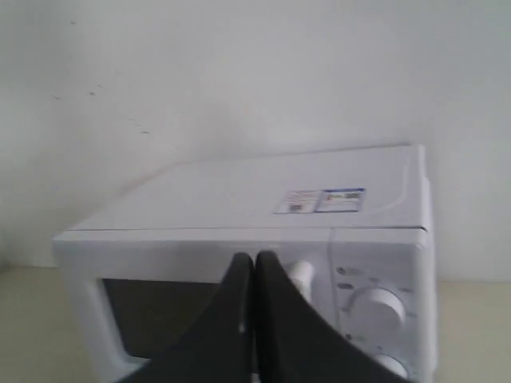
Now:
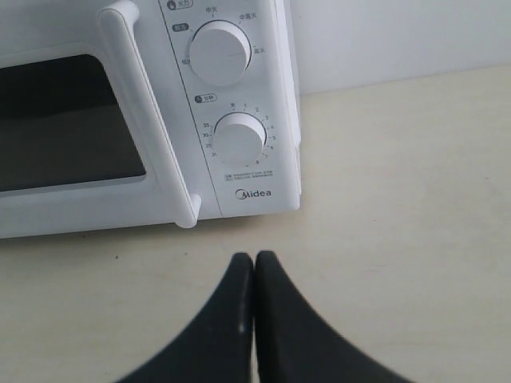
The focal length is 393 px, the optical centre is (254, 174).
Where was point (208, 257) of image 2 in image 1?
out of view
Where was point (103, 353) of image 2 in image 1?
out of view
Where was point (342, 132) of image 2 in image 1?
[475, 341]
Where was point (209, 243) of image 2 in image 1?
out of view
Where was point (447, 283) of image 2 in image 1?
out of view
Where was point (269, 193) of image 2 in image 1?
out of view
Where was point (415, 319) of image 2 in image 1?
out of view
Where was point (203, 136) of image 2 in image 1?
hidden
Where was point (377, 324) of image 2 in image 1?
out of view
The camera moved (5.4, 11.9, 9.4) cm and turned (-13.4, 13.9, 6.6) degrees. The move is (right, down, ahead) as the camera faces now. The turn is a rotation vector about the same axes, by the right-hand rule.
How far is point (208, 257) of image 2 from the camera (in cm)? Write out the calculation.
Same point in image 1: out of view, so can't triangulate
Depth by eye ~ 38.9 cm
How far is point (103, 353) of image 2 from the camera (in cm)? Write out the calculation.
Same point in image 1: out of view, so can't triangulate
Depth by eye ~ 32.1 cm
